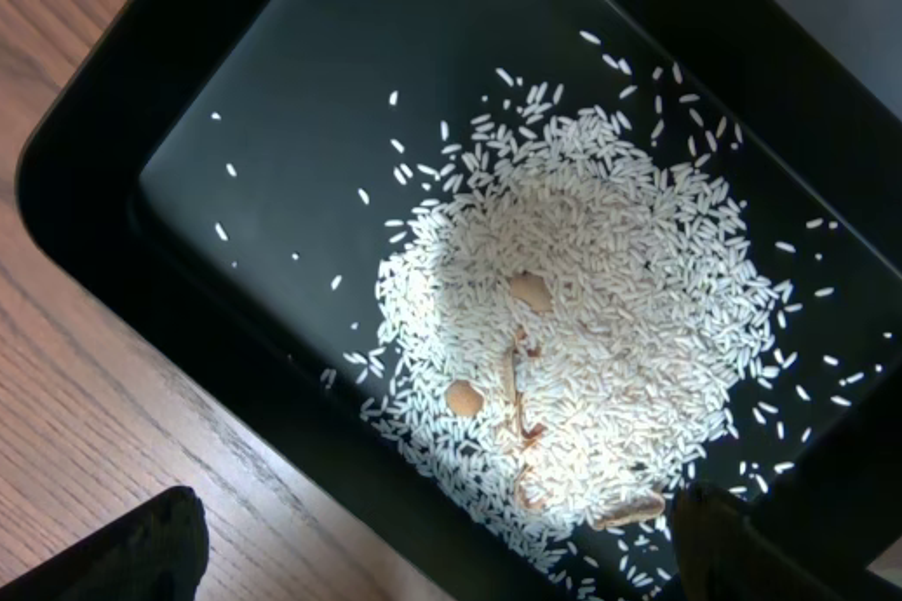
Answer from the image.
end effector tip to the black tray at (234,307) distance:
14 centimetres.
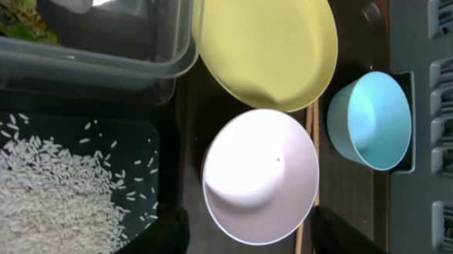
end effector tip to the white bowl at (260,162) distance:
18 centimetres.
